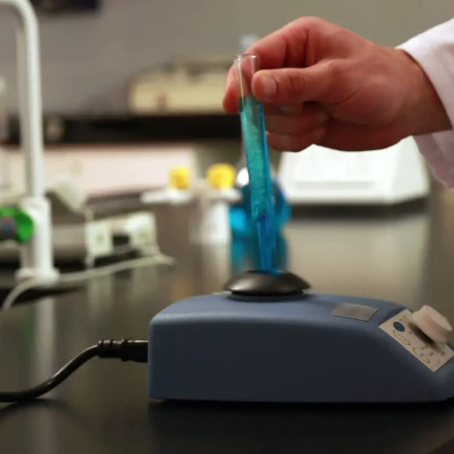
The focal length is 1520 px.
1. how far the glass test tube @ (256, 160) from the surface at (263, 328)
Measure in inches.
4.9 inches.
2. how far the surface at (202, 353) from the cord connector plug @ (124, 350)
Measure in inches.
3.1 inches.
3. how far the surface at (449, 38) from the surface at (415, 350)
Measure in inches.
12.6 inches.
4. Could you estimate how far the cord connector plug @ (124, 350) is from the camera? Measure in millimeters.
1035 millimeters.
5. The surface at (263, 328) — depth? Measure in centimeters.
97.2 centimeters.
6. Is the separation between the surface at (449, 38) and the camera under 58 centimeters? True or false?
False.
